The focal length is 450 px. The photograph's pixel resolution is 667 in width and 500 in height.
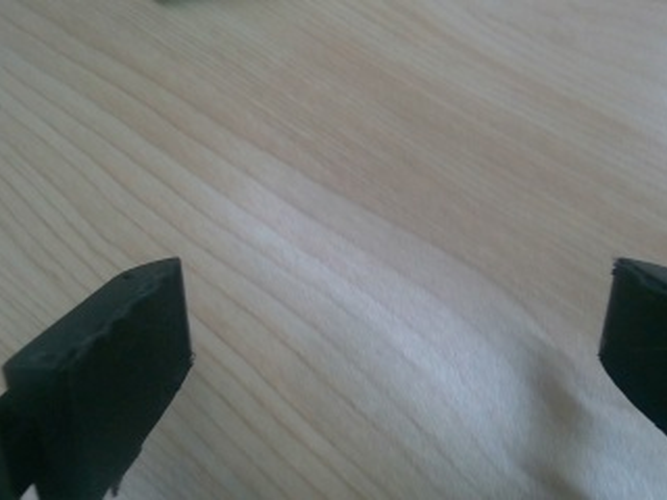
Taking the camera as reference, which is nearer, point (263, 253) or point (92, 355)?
point (92, 355)

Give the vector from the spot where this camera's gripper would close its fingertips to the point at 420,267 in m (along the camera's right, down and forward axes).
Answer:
(0.012, -0.001, 0.020)

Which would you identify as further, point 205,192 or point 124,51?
point 124,51

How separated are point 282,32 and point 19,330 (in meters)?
0.144

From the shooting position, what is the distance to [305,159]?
155 mm

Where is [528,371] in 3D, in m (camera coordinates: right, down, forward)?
(0.051, 0.032, 0.115)

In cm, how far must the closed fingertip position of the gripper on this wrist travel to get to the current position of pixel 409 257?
2.4

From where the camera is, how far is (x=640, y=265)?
7.9 cm

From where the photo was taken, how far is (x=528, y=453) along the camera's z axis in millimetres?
107

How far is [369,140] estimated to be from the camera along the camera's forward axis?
15.6cm

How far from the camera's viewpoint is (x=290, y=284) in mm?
134

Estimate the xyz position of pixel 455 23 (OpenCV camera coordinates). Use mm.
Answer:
(49, -91, 178)

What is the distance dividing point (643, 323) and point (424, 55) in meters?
0.131

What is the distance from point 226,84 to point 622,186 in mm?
144

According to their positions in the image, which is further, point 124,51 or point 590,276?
point 124,51

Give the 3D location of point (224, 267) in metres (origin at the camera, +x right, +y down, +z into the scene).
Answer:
(-0.033, 0.005, 0.140)

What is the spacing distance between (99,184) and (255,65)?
0.074 meters

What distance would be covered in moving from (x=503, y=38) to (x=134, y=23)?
0.516 ft

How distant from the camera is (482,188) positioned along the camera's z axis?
142 mm

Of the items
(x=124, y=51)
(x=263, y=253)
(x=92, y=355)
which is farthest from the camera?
(x=124, y=51)

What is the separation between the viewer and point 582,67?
0.160 metres

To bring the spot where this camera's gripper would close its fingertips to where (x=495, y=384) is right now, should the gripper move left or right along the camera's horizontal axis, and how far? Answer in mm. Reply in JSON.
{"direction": "right", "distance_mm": 28}

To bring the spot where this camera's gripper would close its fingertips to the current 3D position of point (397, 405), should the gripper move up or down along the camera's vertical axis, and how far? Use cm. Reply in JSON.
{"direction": "down", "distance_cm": 3.3}

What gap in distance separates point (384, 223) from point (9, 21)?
8.04 inches

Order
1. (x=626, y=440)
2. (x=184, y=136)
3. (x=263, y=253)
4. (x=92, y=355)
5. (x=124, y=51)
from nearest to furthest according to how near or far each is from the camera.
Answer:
(x=92, y=355)
(x=626, y=440)
(x=263, y=253)
(x=184, y=136)
(x=124, y=51)

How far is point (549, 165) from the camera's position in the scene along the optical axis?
143mm

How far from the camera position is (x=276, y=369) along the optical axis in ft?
0.405
